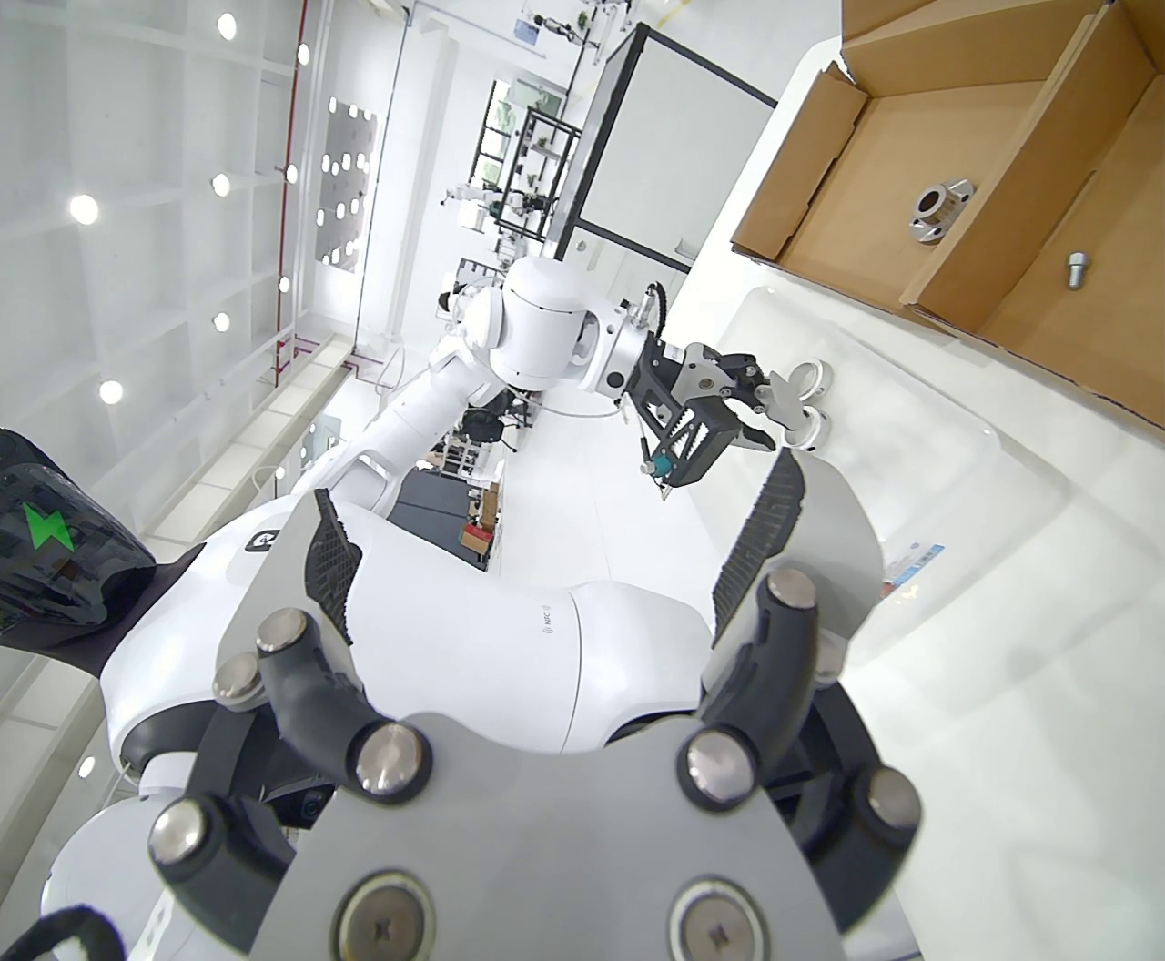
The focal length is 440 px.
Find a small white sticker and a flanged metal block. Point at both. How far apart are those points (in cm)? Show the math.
Small white sticker: pixel (916, 560), depth ~ 31.0 cm
Flanged metal block: pixel (936, 208), depth ~ 33.7 cm
Difference across the image ~ 29.1 cm
Depth difference = 33.7 - 31.0 = 2.7 cm
Straight-line distance = sqrt(difference across the image**2 + depth difference**2) = sqrt(29.1**2 + 2.7**2) = 29.2 cm
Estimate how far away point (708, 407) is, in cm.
29.7
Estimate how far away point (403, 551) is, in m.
0.490
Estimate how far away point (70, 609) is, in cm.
39.0
